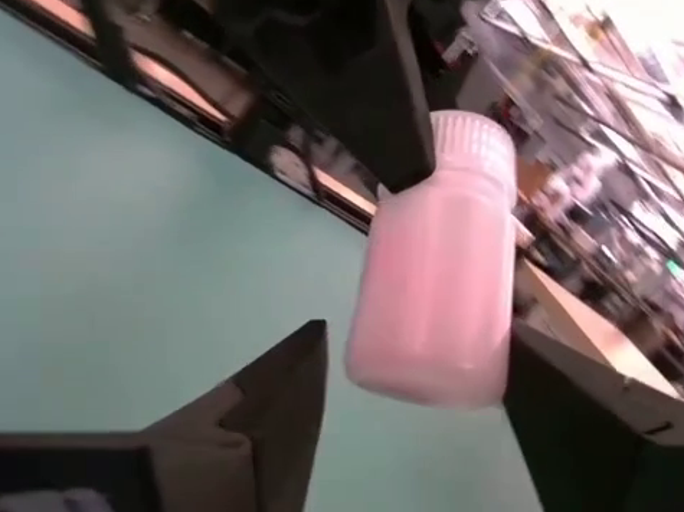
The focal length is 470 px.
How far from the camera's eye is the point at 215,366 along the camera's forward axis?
0.900ft

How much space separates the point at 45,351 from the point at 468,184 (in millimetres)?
203

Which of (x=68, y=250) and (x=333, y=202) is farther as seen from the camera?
(x=333, y=202)

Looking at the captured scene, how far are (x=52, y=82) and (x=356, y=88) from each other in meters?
0.37

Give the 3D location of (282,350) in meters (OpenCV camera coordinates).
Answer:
(-0.011, 0.018, 0.088)

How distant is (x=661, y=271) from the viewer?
3.76 metres

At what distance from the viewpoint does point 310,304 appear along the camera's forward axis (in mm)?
399

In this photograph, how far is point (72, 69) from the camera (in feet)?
1.36

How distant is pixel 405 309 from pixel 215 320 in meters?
0.23

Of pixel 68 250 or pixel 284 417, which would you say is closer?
pixel 284 417

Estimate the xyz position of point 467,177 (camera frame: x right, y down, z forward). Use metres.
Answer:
(0.029, -0.018, 0.106)

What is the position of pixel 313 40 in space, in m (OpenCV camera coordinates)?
(-0.007, -0.057, 0.123)

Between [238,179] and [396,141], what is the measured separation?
39.6 cm

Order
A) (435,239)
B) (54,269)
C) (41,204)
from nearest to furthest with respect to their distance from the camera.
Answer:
(435,239) → (54,269) → (41,204)

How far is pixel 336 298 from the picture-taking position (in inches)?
17.24

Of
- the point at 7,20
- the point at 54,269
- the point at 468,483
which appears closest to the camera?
the point at 54,269

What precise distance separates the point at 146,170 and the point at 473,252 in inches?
13.49

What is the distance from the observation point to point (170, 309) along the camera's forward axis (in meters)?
0.28

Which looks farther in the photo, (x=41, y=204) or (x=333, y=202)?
(x=333, y=202)

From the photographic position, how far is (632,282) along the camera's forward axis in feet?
11.81

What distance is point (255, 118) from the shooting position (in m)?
0.50

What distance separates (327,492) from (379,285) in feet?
0.66

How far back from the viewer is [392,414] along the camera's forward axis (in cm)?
35.9
